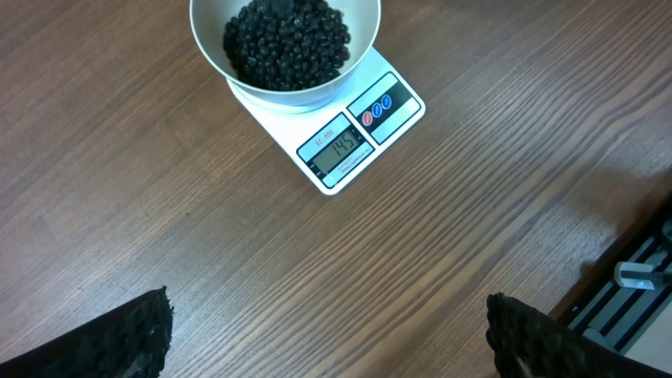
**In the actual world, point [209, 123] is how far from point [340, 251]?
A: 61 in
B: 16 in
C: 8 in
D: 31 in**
C

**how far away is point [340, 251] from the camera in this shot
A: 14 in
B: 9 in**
A

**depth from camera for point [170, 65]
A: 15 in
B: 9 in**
A

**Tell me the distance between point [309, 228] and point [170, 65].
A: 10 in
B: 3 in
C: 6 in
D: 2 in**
A

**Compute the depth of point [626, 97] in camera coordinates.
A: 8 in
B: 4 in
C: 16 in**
C

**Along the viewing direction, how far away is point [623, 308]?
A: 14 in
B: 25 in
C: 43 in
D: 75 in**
A

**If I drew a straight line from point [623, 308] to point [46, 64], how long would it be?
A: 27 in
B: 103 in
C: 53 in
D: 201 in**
A

